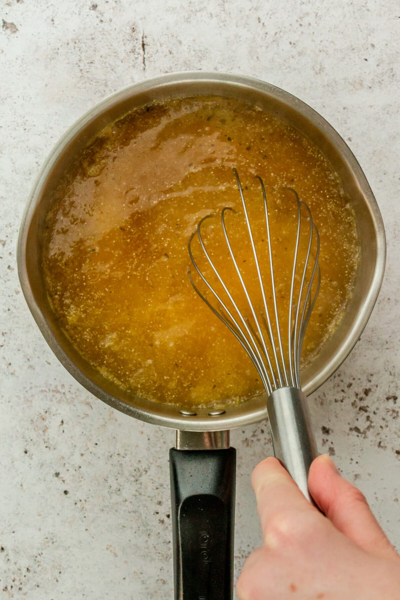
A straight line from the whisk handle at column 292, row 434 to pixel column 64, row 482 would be 19.9 cm long.
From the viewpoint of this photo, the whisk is 36.5 cm away.
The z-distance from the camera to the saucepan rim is 40.8 cm.
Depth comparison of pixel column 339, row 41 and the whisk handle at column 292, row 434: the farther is pixel column 339, row 41.
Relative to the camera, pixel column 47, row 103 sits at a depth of 46.0 cm.
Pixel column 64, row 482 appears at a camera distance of 46.1 cm.
